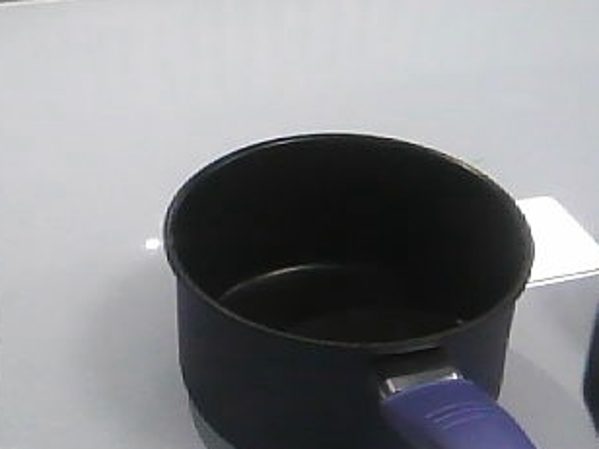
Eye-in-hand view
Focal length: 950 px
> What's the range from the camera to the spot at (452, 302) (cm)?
Around 51.3 cm.
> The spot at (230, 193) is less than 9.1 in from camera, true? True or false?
false
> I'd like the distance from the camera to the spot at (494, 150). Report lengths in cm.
The camera is 68.3 cm from the spot at (494, 150).
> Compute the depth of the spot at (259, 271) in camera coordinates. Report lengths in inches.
21.2 in, roughly.
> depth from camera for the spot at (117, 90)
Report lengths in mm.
Roughly 748 mm from the viewpoint.
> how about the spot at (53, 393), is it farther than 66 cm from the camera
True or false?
false
